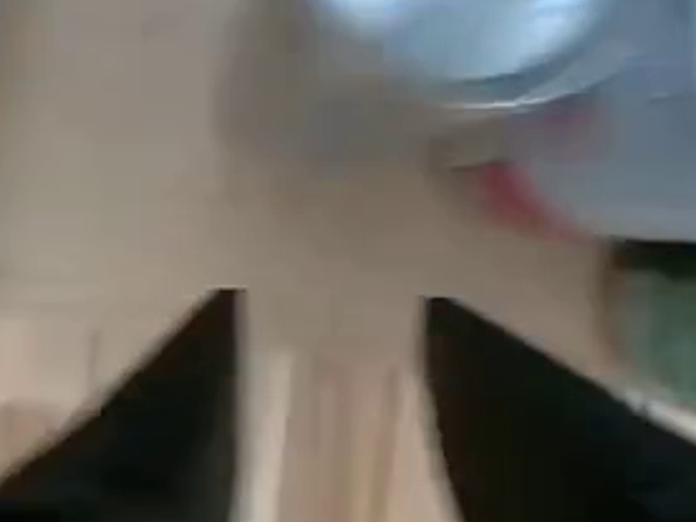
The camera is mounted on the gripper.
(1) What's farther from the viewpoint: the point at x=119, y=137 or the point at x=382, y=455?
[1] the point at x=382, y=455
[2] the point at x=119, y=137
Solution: [1]
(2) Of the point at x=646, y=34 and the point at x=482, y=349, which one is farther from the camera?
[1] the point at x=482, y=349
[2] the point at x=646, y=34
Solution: [2]
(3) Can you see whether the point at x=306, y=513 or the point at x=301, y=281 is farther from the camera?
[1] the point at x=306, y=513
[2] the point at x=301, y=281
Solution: [1]
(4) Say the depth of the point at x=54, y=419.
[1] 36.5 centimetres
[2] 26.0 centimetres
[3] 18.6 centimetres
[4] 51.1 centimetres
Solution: [1]
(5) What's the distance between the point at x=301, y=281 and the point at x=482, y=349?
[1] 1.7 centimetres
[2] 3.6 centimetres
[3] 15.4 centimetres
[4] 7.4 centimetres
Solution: [3]
